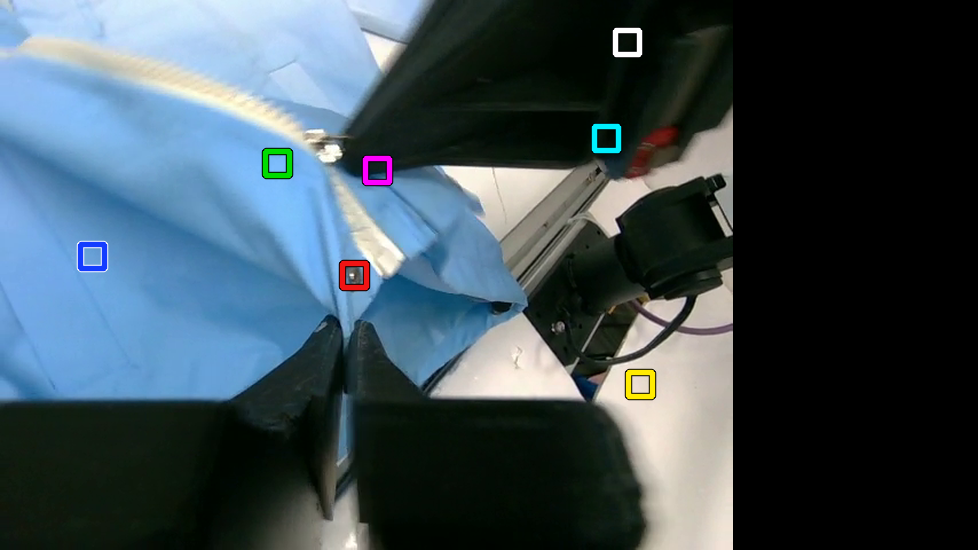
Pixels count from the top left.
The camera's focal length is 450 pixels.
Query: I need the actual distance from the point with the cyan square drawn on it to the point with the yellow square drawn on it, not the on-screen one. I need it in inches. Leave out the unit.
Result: 16.3
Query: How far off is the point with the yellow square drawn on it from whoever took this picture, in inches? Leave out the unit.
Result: 18.0
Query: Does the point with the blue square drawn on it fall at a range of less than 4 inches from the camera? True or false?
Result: False.
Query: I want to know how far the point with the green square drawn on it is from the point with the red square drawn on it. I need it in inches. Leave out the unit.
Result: 1.7
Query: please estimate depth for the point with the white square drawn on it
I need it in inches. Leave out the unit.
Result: 4.4
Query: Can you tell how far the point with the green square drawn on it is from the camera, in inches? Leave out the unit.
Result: 5.5
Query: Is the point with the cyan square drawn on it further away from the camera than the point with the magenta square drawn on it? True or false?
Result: False.
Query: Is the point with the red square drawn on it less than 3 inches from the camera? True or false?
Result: False.
